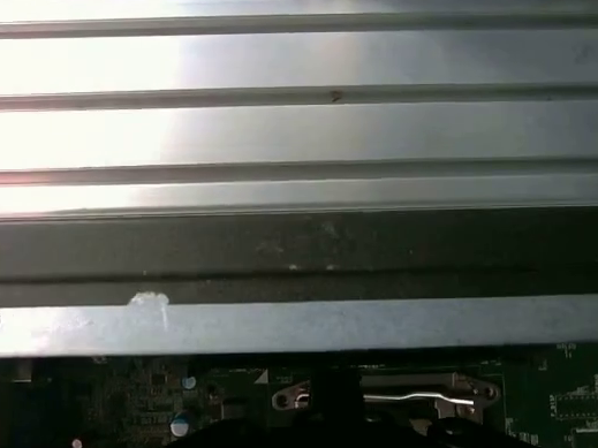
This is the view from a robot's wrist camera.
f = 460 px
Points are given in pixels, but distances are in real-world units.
how far the point at (143, 137) from the point at (323, 340)
Answer:
20.7 cm
Is the point at (22, 417) set back farther from the camera than the point at (491, 237)?
Answer:
yep
Say the depth of the point at (143, 137).
Answer:
24.0 cm
What's the distance to the silver lever at (418, 396) from the camera position?
Answer:
20.5 cm
